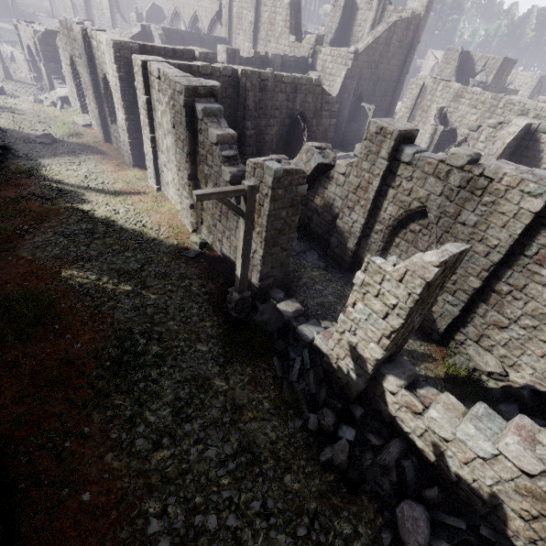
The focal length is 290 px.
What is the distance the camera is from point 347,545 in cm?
575

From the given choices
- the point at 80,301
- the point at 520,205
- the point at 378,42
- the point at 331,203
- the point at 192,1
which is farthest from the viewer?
the point at 192,1

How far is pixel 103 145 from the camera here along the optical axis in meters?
21.0

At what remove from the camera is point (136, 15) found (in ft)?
144

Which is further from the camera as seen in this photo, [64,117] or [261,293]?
[64,117]

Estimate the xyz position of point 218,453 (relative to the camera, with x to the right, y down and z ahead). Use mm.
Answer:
(-1237, 4122, 6697)

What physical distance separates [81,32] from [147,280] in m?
17.2

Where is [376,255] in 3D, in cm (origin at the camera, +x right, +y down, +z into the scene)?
(439, -74, 1222)

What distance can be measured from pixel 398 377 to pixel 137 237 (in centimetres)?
1136

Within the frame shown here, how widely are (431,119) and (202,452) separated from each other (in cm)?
2532

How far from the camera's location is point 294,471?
6.66m

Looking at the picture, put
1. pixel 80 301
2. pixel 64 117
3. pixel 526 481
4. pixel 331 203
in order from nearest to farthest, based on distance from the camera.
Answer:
pixel 526 481
pixel 80 301
pixel 331 203
pixel 64 117

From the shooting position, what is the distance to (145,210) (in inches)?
580

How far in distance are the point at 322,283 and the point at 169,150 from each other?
934cm

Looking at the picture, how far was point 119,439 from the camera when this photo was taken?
6649 mm

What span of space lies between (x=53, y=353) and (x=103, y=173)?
1287 centimetres

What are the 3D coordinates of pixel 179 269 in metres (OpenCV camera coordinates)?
(-3.67, -0.12, 11.62)

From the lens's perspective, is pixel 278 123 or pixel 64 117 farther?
pixel 64 117

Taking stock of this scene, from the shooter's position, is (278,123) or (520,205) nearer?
(520,205)

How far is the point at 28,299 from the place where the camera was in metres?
9.32

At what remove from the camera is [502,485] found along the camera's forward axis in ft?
17.5

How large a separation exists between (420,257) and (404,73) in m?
36.4

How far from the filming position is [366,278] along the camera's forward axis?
6097mm
